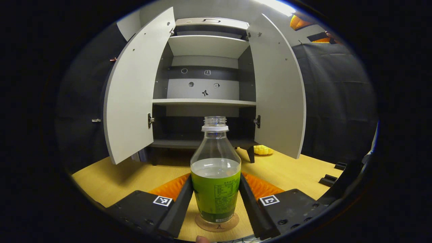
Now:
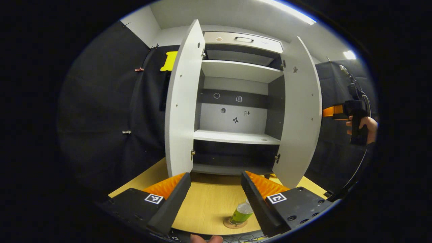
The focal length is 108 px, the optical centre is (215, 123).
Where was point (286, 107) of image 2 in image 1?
[256, 67]
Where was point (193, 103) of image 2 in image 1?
[155, 64]
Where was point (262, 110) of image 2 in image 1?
[233, 82]
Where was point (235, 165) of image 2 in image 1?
hidden
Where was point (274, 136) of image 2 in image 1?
[248, 100]
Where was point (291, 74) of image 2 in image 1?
[256, 39]
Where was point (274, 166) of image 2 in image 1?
[256, 134]
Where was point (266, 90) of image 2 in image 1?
[236, 64]
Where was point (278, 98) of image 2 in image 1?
[247, 65]
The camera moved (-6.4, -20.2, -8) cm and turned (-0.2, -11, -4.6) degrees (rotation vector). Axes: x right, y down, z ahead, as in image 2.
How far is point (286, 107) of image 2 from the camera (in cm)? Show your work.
In image 1: (256, 67)
Lens distortion: too large to triangulate
Estimated depth ≈ 47.0 cm
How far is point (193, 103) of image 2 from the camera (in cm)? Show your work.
In image 1: (155, 64)
Lens distortion: too large to triangulate
Estimated depth ≈ 45.4 cm
